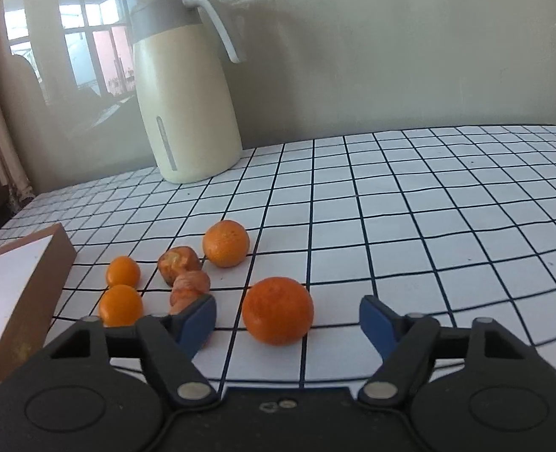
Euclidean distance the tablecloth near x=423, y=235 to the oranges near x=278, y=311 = 14.4 centimetres
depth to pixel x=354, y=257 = 23.8 centimetres
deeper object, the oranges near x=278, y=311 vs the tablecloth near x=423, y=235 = the tablecloth
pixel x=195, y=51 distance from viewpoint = 35.3 centimetres
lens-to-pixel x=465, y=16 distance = 35.8 centimetres
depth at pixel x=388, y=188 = 31.4 centimetres
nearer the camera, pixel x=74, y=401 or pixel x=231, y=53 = pixel x=74, y=401
